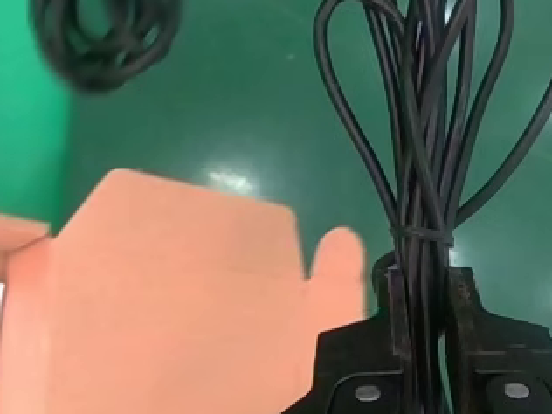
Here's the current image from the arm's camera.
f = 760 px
In this photo, of pixel x=9, y=379 and pixel x=259, y=229, the one closer to the camera is pixel x=9, y=379.
The distance between the lens and pixel x=448, y=191 is 14.5 cm.
The distance from the camera to pixel x=84, y=219 is 42.9 cm.
Pixel x=208, y=292 has a depth from the camera of 45.2 cm.
From the viewpoint of this photo, pixel x=338, y=353 is 12.4 cm away.
Relative to the camera, pixel x=551, y=381 sits at a depth of 11.1 cm.
